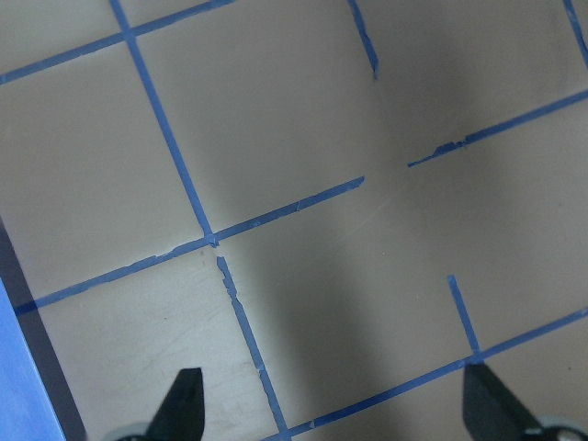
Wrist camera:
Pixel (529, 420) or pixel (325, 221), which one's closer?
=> pixel (529, 420)
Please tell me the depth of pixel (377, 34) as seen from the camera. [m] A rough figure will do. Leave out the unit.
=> 0.48
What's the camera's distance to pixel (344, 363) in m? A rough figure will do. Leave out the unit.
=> 0.49
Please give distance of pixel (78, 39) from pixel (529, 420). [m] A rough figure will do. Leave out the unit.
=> 0.52
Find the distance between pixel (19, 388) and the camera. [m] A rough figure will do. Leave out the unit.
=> 0.46
